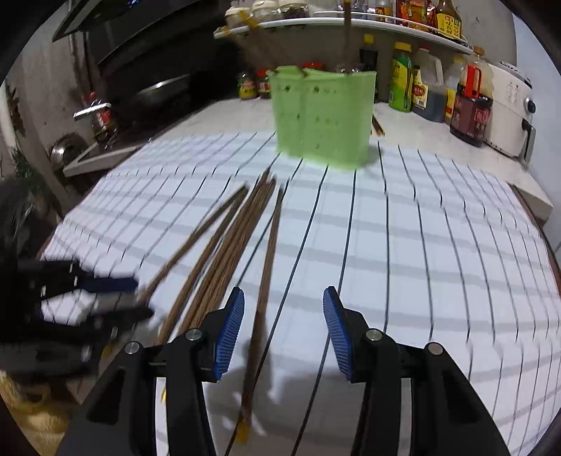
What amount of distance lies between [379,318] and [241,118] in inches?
22.04

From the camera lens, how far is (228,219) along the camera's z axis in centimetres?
22.6

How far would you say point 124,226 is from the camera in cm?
23.9

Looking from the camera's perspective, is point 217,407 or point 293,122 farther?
point 293,122

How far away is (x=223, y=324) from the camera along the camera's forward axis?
88 millimetres

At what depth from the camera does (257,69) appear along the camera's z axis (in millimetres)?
616

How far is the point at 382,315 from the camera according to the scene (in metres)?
0.14

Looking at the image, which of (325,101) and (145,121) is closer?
(325,101)

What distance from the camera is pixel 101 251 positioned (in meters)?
0.21

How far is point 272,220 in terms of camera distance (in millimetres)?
219

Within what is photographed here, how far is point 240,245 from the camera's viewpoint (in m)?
0.20

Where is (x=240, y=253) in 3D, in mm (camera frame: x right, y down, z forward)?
(-39, 13, 192)

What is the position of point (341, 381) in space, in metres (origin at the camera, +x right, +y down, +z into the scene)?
(0.038, 0.093, 0.115)

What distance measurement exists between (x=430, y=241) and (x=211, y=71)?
3.043 ft

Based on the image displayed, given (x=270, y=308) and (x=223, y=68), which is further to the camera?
(x=223, y=68)

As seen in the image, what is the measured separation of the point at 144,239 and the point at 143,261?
35mm

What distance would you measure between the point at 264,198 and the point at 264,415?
209 millimetres
